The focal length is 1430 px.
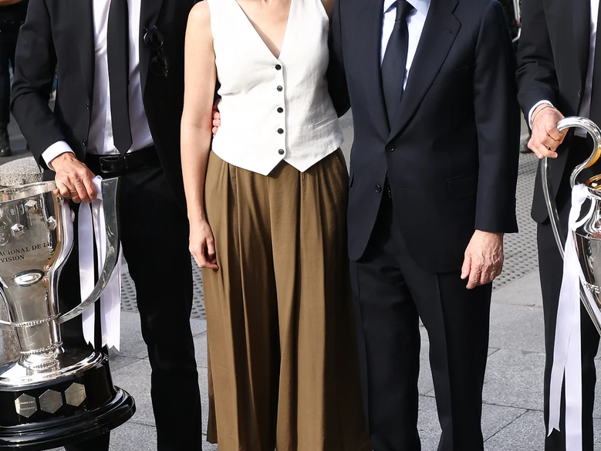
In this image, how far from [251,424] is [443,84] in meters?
1.11

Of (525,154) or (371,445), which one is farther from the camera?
(525,154)

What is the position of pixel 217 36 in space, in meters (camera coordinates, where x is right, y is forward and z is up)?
(-0.22, 3.90, 0.51)

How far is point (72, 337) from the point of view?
4161 millimetres

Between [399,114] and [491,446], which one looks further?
[491,446]

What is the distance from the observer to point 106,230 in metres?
4.03

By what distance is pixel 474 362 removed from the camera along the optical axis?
3940 millimetres

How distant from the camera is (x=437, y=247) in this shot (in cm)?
380

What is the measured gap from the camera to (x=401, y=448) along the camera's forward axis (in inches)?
158

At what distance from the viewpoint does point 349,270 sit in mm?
4025

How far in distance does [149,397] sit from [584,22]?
2.67 m

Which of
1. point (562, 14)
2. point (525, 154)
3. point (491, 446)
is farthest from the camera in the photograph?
point (525, 154)

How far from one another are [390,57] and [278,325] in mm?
834

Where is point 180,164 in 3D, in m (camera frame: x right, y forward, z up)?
(-0.34, 4.16, 0.18)

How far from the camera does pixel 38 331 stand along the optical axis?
12.7 ft

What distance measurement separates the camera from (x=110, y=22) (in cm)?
409

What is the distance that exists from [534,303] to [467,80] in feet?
9.87

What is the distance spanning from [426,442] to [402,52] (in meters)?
1.60

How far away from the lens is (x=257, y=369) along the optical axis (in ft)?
13.3

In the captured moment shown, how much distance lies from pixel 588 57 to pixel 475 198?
1.61 feet

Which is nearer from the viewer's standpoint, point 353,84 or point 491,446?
point 353,84

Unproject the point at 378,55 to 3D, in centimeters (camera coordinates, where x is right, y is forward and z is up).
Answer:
(21, 379, 45)

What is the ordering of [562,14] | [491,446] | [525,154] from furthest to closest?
[525,154]
[491,446]
[562,14]
